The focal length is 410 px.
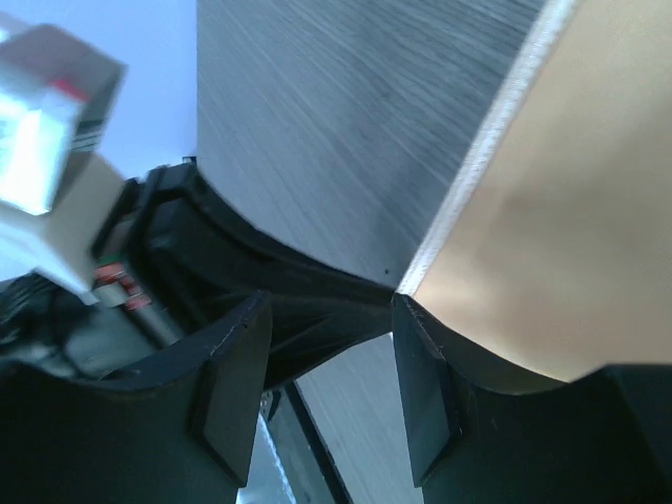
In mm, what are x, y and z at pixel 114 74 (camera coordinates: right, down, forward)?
(-66, -52, 120)

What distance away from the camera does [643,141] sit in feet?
0.353

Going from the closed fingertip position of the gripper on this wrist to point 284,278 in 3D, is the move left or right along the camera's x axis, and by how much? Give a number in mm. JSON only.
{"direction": "left", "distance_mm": 20}

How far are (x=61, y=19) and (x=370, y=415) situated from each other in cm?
50.5

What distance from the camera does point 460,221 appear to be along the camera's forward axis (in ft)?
0.555

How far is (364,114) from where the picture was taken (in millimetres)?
213

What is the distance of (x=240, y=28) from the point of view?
0.343 m

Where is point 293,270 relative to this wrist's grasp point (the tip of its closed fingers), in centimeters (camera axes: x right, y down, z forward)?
(-1.7, -1.0, 3.2)

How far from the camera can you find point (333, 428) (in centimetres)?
32.7

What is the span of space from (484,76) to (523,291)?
0.258 feet

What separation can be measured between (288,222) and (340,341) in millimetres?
154

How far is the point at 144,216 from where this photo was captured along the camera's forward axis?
146mm

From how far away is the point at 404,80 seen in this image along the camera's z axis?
0.599 feet

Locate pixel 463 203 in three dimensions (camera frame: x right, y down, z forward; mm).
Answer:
(51, -20, 166)

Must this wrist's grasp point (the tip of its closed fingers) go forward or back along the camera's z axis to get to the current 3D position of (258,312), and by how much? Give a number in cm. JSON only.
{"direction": "back", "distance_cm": 2.6}

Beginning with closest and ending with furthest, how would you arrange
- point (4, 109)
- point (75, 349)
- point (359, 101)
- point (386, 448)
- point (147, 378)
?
point (147, 378) < point (4, 109) < point (75, 349) < point (359, 101) < point (386, 448)

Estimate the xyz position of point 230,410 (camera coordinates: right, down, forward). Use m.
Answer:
(-0.024, 0.036, 0.093)

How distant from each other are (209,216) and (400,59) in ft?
0.357

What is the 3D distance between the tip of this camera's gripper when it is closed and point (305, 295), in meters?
0.026

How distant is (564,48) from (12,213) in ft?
0.549

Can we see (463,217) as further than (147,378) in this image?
Yes

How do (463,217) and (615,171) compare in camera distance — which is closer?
(615,171)

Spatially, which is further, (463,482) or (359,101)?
(359,101)

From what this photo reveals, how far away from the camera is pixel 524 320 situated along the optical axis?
15.0 cm

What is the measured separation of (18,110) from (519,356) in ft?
0.570

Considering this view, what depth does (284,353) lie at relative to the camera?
186 millimetres

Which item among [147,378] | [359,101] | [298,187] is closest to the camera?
[147,378]
